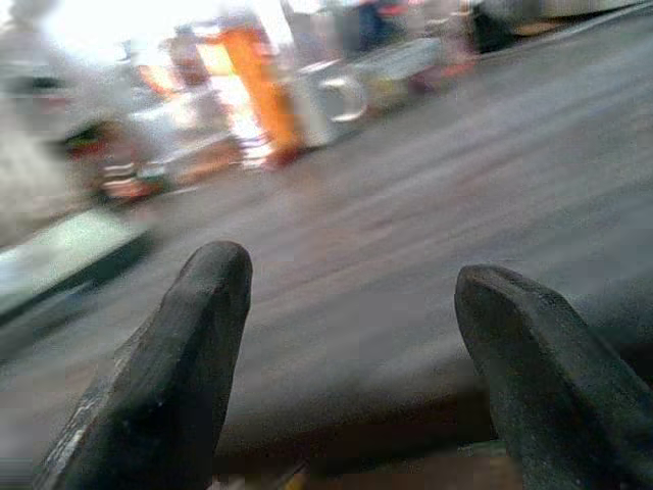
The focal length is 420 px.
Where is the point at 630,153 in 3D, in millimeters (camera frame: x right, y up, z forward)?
(141, 41, 193)

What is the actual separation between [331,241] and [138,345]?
6.66 inches

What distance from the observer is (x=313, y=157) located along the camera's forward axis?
40.9cm

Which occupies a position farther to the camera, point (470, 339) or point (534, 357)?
point (470, 339)

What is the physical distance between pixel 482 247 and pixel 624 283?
5.3cm

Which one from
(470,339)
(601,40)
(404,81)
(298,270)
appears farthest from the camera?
(404,81)

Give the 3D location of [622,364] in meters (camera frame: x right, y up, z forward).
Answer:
(0.045, -0.019, 0.062)

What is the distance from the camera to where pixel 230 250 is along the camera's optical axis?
9.2 centimetres

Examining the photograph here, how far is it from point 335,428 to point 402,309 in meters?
0.05

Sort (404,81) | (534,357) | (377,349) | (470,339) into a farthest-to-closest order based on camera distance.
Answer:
1. (404,81)
2. (377,349)
3. (470,339)
4. (534,357)

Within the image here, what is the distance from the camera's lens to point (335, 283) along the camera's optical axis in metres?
0.19

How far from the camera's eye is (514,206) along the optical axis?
0.19 meters

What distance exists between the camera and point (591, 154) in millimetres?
206

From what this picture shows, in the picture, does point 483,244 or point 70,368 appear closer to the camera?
point 483,244

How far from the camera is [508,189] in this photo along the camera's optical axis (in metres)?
0.21

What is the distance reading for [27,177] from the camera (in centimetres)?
80.7

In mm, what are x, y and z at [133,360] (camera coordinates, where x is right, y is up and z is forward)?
(-29, -18, 61)

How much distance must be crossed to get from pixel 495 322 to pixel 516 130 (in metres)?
0.22

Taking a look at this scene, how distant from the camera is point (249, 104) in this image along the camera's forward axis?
1.465 feet

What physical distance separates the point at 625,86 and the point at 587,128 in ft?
0.22

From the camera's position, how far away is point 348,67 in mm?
475

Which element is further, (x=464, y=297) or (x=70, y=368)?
(x=70, y=368)

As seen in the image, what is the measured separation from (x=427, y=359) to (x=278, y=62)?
38.6 centimetres
